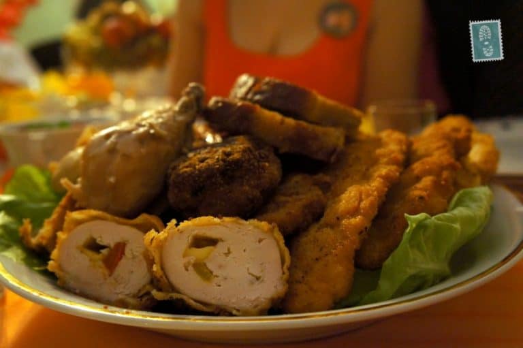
The estimated length of the stuffed chicken roulade slice near <220, 264> is 7 cm.
The depth at the stuffed chicken roulade slice near <220, 264> is 41 cm.
Of the clear glass tumbler and the fried meatball, the one nearer the lens is the fried meatball.
